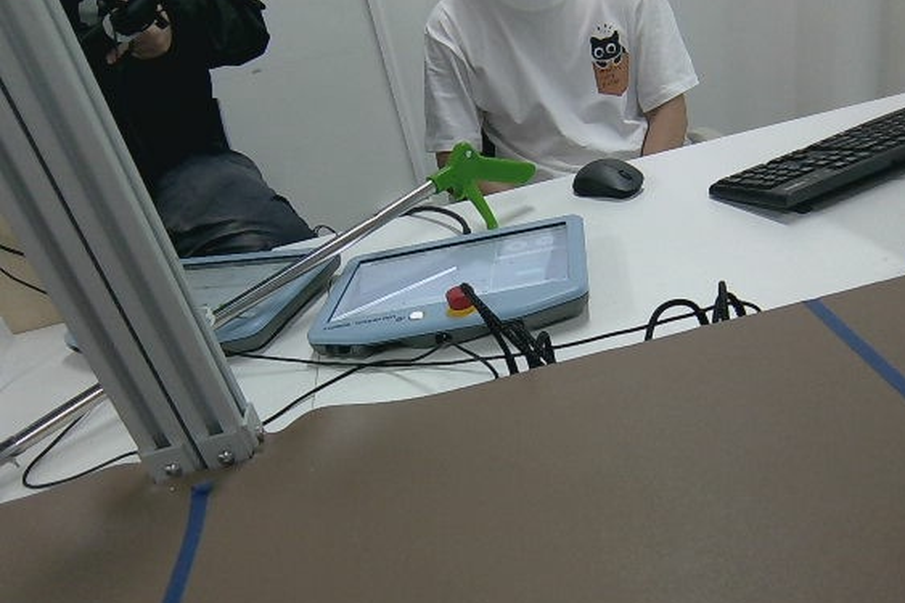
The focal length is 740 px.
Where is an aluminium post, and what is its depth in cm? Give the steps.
Position in the image: (113, 270)
Edge pixels: (36, 269), (156, 212)
Apparent size = √((156 − 36)² + (269 − 212)²) = 133 px
Physical size ≈ 6.7 cm
Distance from the camera = focal length × physical size / apparent size = 740 × 6.7 / 133 = 37.3 cm
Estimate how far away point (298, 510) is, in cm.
41.7
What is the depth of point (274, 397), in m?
0.745
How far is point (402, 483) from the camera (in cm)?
42.0
